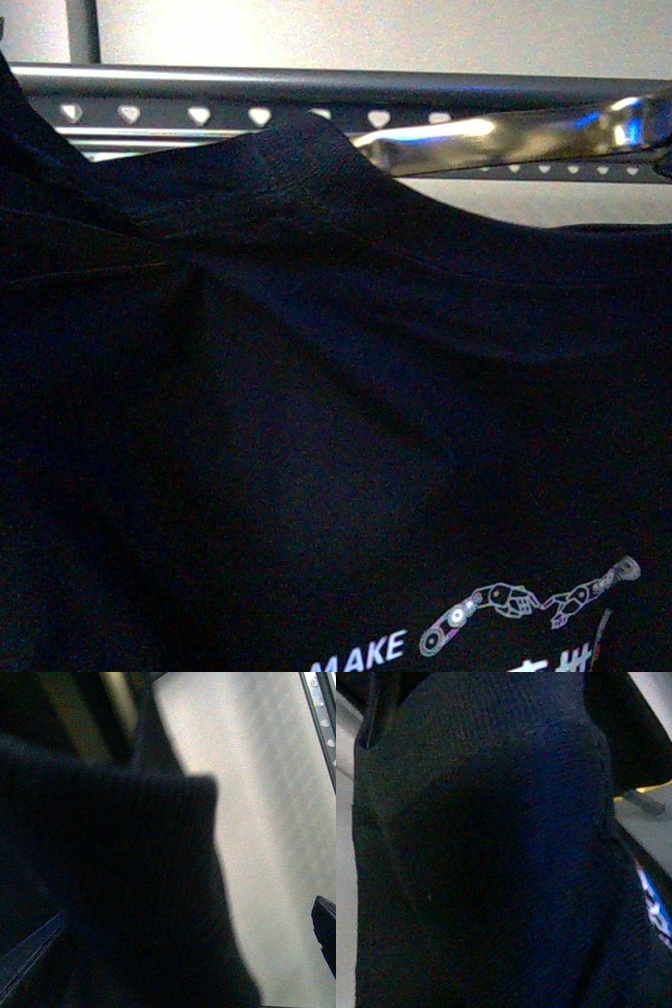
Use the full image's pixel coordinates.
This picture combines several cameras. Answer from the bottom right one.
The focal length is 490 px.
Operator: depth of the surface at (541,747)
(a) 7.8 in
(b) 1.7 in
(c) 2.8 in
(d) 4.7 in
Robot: c
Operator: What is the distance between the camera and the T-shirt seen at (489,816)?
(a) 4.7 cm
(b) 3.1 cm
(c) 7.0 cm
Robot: c
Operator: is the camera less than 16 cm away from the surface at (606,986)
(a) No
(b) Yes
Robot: b
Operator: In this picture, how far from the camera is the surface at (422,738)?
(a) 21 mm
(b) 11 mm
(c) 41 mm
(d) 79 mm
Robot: d
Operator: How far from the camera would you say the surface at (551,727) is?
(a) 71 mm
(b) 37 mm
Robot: a
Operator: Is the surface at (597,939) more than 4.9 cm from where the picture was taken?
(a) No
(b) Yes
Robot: b
